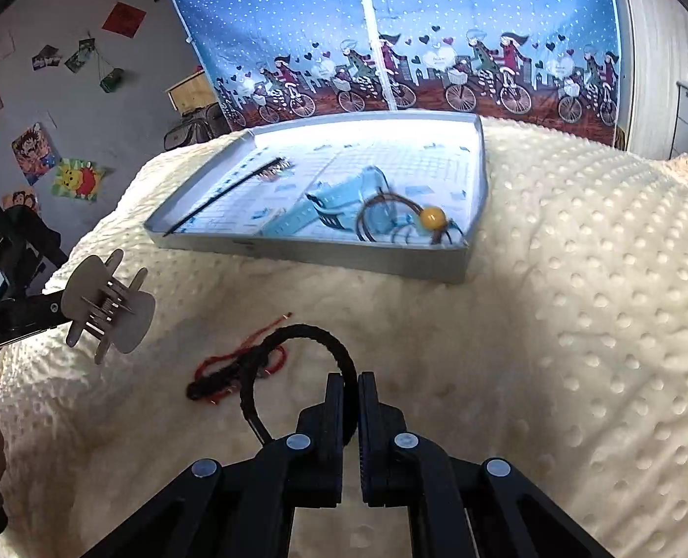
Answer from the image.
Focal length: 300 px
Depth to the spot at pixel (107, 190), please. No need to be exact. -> 1.61 m
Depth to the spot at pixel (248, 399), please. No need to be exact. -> 0.12 m
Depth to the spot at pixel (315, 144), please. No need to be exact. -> 0.39 m
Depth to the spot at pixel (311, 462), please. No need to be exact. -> 0.07 m
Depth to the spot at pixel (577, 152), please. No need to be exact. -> 0.24 m
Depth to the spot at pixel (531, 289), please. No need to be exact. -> 0.17 m
